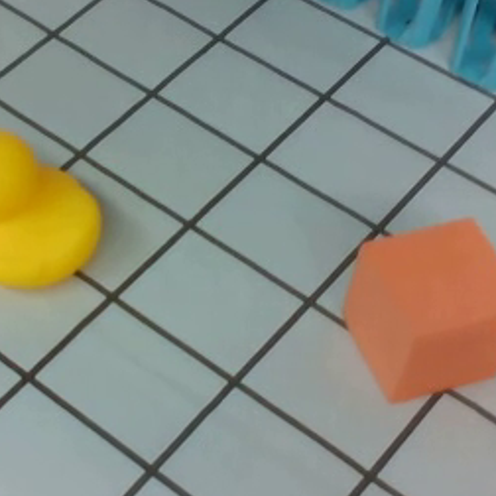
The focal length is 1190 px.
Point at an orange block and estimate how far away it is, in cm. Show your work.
Position in the image: (435, 298)
Opposite edges: (414, 233), (455, 383)
Span in pixels = sqrt((455 - 414)**2 + (383 - 233)**2) = 156 px
Real span ~ 4.7 cm
Depth = focal length * real span / span in pixels = 1190 * 4.7 / 156 = 35.9 cm
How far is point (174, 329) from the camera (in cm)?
37.2
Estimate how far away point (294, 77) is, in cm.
44.0
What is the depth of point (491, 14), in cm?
42.8
